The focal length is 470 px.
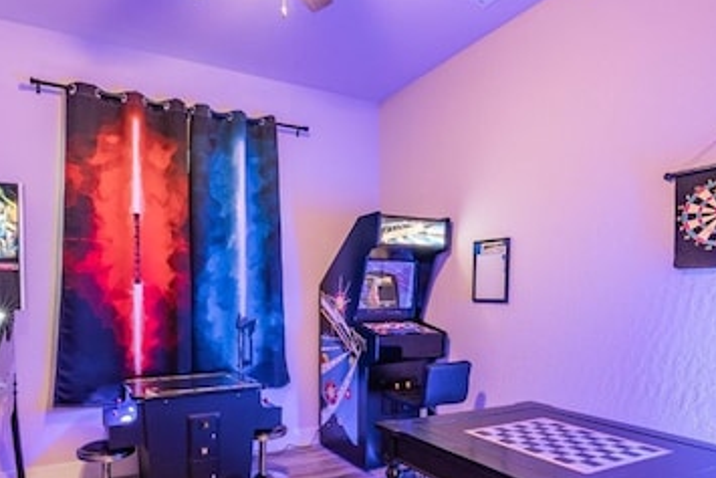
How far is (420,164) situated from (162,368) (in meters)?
2.56

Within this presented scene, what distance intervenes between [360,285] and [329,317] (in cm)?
39

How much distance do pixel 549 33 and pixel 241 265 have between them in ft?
7.78

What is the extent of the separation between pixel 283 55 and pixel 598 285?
2.51 metres

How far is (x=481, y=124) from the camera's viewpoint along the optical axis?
3.59m

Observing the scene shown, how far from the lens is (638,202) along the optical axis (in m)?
2.71

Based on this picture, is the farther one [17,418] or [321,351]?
[321,351]

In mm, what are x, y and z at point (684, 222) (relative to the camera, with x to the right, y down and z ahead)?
(1445, -29, 2500)

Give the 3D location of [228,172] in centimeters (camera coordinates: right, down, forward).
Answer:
(-98, -46, 340)

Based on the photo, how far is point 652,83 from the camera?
2739mm

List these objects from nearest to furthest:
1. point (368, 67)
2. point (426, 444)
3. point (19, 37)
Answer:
point (426, 444) → point (19, 37) → point (368, 67)

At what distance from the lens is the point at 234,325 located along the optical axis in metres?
3.25

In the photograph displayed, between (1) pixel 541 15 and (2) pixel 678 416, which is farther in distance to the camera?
(1) pixel 541 15

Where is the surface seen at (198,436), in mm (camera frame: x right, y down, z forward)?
(-921, 1136, 2411)

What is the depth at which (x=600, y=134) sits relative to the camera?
292 cm

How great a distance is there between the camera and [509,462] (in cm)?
144

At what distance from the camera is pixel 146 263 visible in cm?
303

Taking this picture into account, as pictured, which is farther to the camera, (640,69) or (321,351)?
(321,351)

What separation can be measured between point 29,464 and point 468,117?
150 inches

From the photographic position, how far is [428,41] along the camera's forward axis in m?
3.56

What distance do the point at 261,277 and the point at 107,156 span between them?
52.9 inches

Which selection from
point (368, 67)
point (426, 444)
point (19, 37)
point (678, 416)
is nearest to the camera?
point (426, 444)

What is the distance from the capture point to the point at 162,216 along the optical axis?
10.3 feet
